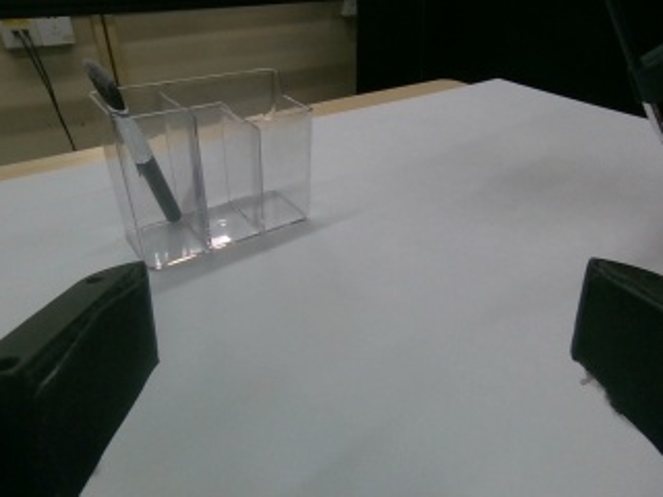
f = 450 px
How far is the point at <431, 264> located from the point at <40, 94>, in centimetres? 137.9
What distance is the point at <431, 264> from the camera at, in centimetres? 30.7
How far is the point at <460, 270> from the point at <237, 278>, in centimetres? 14.8
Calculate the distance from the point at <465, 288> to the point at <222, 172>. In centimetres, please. 17.0
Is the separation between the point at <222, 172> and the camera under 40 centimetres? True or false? True.
